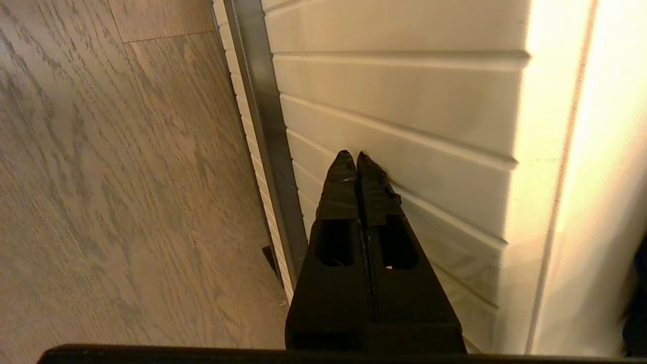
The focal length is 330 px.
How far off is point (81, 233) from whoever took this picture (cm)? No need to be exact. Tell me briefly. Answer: In this image, the depth of point (81, 233) is roughly 41 centimeters.
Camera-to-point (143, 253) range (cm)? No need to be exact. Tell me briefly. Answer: Point (143, 253) sits 45 centimeters from the camera.
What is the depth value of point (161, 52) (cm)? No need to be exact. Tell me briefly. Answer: Point (161, 52) lies at roughly 39 centimeters from the camera.
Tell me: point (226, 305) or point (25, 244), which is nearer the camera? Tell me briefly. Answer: Between point (226, 305) and point (25, 244), the lens is nearest to point (25, 244).
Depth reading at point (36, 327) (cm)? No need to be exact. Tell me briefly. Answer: Point (36, 327) sits 42 centimeters from the camera.
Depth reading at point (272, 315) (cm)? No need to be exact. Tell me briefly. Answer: From the viewpoint of this photo, point (272, 315) is 59 centimeters away.
